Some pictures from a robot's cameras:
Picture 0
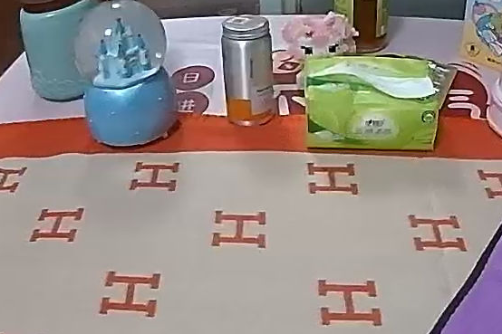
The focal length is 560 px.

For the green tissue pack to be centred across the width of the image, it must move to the left.
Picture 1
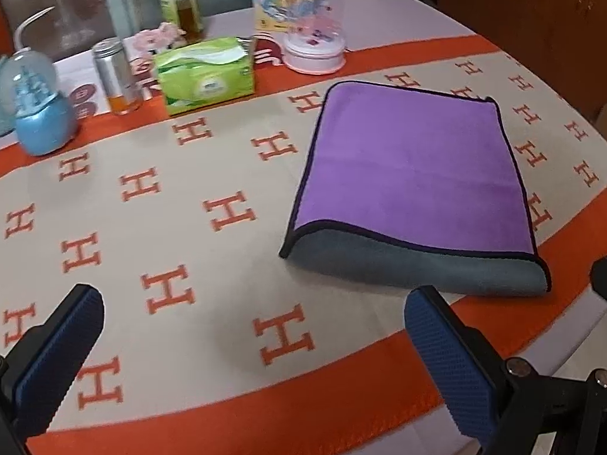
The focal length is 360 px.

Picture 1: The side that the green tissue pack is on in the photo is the left.
